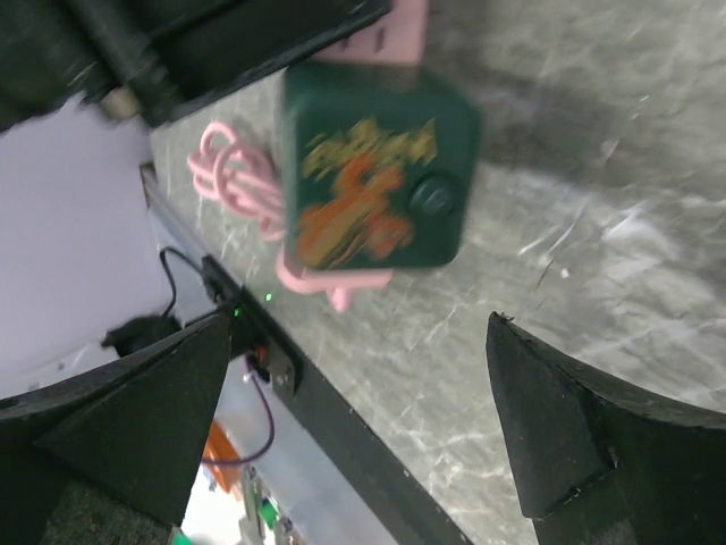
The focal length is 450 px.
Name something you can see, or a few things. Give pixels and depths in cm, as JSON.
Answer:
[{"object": "dark green printed block", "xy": [376, 182], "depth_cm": 12.7}]

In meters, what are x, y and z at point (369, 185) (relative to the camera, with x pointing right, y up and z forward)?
(-0.001, 0.024, 0.128)

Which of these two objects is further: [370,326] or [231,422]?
[231,422]

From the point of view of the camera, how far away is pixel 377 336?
330 mm

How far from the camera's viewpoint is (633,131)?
0.152 m

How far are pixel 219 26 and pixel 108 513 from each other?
137mm

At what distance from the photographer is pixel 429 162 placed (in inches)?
5.00

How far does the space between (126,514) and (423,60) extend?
201 millimetres

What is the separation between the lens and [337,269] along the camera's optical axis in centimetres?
13.8

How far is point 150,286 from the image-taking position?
0.776m

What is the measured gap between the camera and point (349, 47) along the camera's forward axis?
0.525ft

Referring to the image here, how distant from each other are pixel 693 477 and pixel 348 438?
0.418 metres

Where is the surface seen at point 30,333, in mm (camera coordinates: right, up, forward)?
(-519, -96, 670)

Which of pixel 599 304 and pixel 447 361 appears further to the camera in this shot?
pixel 447 361

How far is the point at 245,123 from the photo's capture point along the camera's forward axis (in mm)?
356

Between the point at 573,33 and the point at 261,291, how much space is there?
0.381 meters

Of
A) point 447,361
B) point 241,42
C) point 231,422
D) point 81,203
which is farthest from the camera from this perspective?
point 231,422

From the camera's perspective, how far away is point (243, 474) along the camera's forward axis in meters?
0.895
